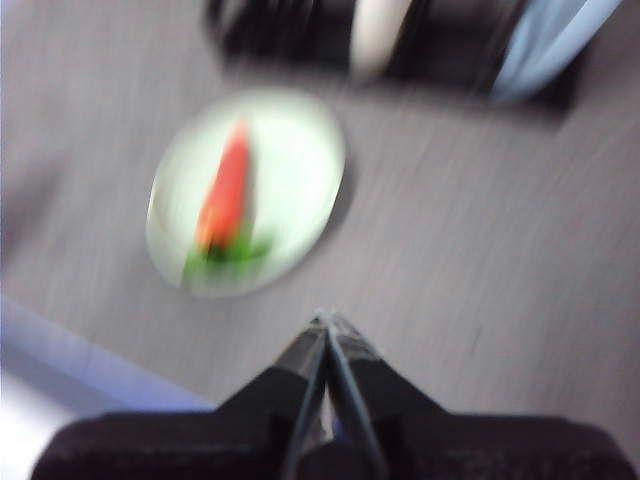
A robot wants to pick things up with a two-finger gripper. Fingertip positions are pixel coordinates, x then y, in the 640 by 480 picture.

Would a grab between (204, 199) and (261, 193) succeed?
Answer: Yes

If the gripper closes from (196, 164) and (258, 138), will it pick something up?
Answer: No

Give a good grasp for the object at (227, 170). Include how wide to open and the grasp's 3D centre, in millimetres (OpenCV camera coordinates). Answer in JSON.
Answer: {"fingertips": [[192, 212], [268, 206]], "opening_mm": 79, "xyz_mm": [-98, -29, 450]}

